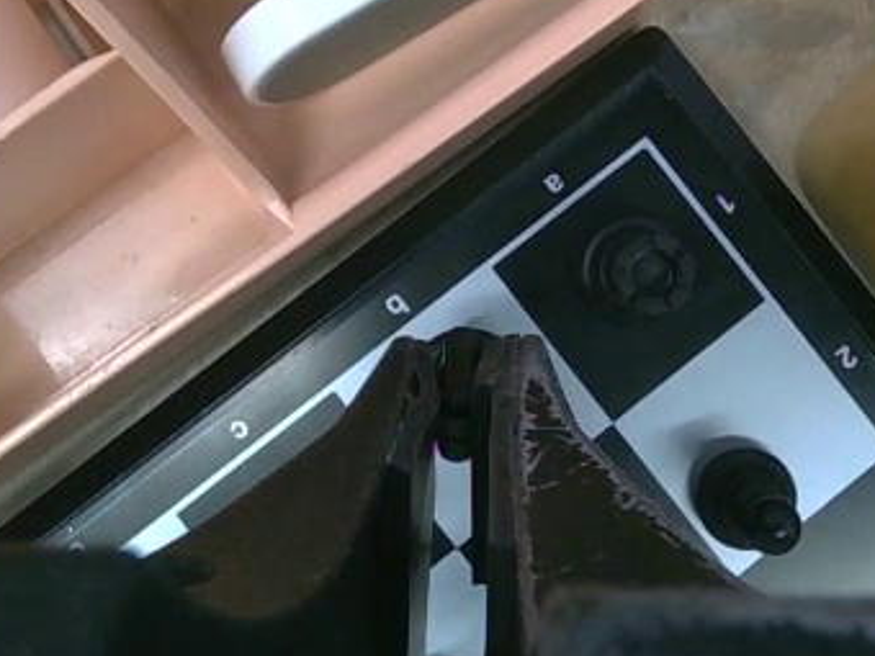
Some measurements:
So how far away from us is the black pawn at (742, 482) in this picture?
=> Roughly 0.172 m.
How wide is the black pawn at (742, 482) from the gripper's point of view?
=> Roughly 0.015 m.
